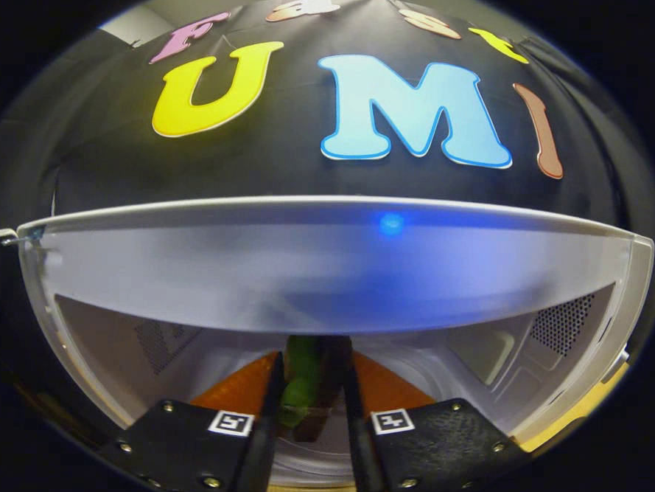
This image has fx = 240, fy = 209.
distance camera the spot at pixel (412, 147)
No need to be exact. Spell it out.
Thirty-five centimetres.
Determine whether the spot at pixel (489, 111) is positioned at a distance of less than 20 centimetres from the camera. Yes or no?
No.
Depth reading at the spot at pixel (278, 108)? No need to be exact. Spell it out.
Thirty-six centimetres.
Let me know the depth of the spot at pixel (444, 161). No need to be exact. Spell it out.
Thirty-five centimetres.
How far does the spot at pixel (146, 164) sit from the spot at pixel (489, 111)? No need to be exact. Spell it out.
Seventy-one centimetres.
Distance, the spot at pixel (278, 108) to the spot at pixel (413, 113)? No need to be exact. Spell it out.
Twenty-four centimetres.
